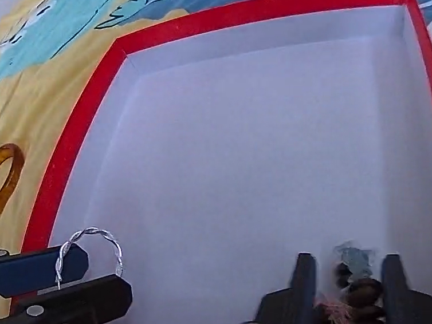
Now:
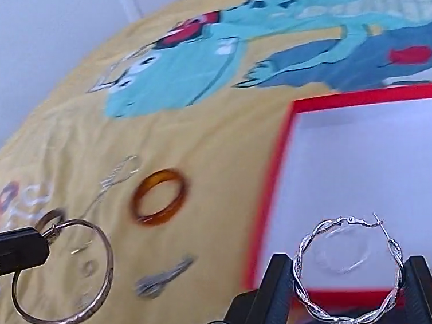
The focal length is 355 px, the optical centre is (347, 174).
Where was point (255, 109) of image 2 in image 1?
[103, 54]
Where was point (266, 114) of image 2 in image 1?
hidden
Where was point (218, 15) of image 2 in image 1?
out of view
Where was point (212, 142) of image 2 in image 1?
[52, 104]
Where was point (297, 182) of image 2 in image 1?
[108, 157]
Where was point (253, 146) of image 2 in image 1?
hidden
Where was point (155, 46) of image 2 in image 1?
out of view
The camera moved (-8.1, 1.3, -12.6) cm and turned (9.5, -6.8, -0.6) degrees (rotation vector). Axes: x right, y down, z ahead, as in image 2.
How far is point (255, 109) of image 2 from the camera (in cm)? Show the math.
In image 1: (103, 54)
Lens distortion: too large to triangulate
Depth ≈ 43.2 cm
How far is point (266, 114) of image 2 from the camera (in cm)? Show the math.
In image 1: hidden, so can't triangulate
Depth ≈ 42.0 cm
